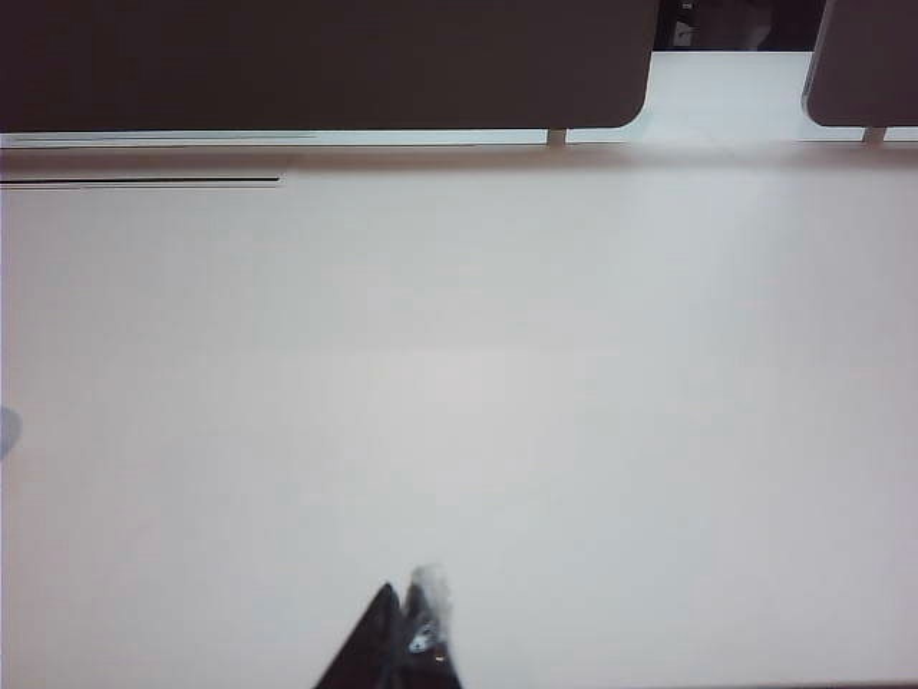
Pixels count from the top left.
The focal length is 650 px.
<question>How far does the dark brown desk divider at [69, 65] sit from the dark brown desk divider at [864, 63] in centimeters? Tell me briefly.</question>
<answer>Straight line: 90.3 cm.</answer>
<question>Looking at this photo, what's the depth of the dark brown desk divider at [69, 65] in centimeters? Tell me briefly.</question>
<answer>About 73.5 cm.</answer>
